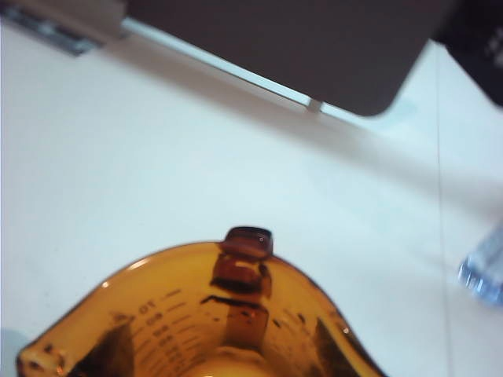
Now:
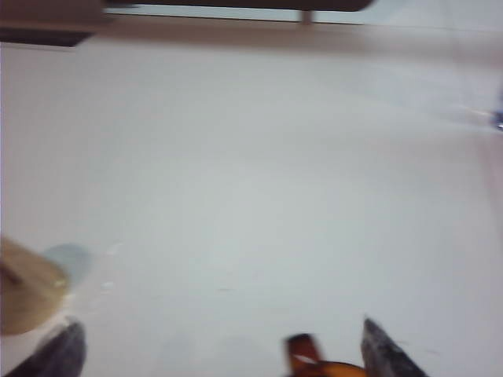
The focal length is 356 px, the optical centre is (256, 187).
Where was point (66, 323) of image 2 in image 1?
out of view
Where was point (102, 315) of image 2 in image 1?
out of view
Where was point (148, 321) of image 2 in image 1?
out of view
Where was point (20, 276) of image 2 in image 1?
out of view
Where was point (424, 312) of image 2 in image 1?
out of view
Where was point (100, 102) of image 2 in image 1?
[92, 135]
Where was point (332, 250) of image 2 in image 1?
out of view
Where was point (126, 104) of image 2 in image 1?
[119, 147]
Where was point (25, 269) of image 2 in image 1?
out of view
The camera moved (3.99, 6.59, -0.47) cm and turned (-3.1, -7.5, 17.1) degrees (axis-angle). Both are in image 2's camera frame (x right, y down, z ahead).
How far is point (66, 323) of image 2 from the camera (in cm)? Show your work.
In image 1: out of view, so can't triangulate
Estimated depth ≈ 21.3 cm
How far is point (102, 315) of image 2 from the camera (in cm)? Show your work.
In image 1: out of view, so can't triangulate
Estimated depth ≈ 21.6 cm
